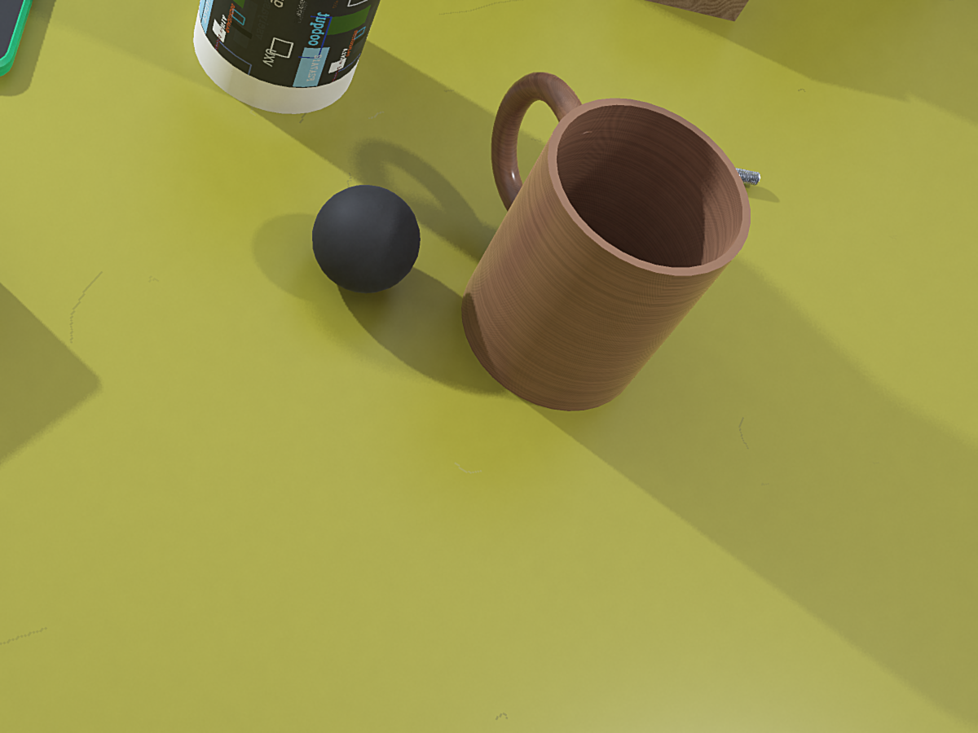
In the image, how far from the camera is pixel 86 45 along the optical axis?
0.495 metres

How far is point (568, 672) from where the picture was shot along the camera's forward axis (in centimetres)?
42.8

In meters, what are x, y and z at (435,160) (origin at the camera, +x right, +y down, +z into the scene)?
(-0.021, -0.082, 0.523)

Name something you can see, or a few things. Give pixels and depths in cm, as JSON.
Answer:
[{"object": "mug", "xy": [571, 283], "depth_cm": 42.5}]

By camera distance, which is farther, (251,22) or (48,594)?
(251,22)

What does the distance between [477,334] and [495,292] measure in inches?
0.91

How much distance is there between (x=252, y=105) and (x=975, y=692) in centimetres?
34.7

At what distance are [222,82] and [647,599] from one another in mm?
250

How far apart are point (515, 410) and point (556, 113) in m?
0.106

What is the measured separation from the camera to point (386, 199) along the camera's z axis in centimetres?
45.5

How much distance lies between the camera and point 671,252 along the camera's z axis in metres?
0.480

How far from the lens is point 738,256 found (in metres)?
0.553

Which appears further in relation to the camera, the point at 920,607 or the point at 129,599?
the point at 920,607

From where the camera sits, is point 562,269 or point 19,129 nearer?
point 562,269

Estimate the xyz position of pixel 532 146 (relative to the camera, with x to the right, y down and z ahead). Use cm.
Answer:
(1.8, -9.1, 54.5)

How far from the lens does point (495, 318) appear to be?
46.2 centimetres

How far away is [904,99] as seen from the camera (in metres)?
0.647

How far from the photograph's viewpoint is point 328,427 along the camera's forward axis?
44.5 cm
